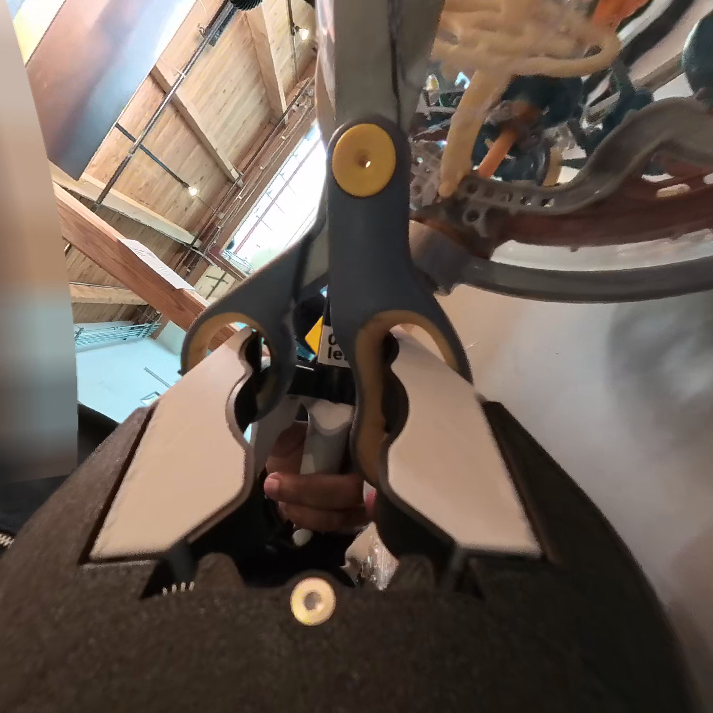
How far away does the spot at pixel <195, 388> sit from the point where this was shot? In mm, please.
around 95 mm

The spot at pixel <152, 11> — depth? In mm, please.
around 2037 mm

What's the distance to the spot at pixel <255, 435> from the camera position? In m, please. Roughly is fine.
around 0.17 m

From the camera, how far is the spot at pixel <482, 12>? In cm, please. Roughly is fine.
around 9 cm

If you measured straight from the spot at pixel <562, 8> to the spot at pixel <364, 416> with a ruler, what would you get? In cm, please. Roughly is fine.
around 11 cm

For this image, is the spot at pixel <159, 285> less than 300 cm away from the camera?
yes

